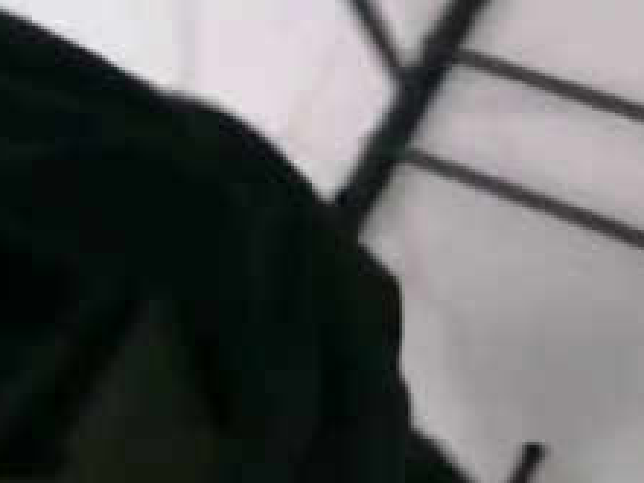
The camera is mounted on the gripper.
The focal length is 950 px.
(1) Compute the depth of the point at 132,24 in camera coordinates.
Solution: 52 inches
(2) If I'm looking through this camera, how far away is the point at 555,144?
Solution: 41 inches
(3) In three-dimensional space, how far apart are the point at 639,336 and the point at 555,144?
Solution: 10 inches
